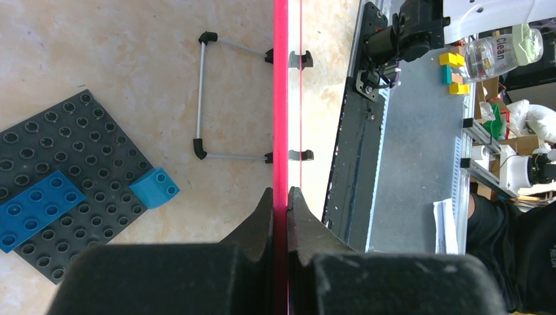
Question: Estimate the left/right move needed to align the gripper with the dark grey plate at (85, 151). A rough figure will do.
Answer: Left: 7 in.

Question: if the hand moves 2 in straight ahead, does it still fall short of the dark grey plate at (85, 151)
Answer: Yes.

